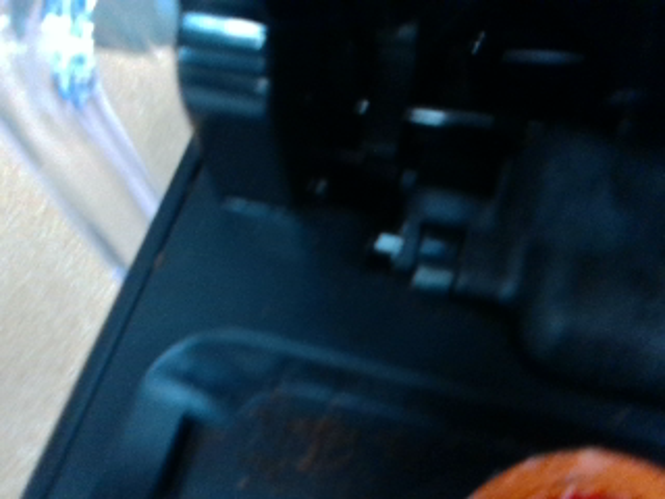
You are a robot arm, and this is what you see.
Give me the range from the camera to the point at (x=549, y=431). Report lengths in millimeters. 72 mm.
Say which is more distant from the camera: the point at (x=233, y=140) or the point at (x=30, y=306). The point at (x=30, y=306).
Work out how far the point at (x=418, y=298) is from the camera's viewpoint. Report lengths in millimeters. 78 mm.
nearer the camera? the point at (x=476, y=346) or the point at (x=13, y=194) The point at (x=476, y=346).
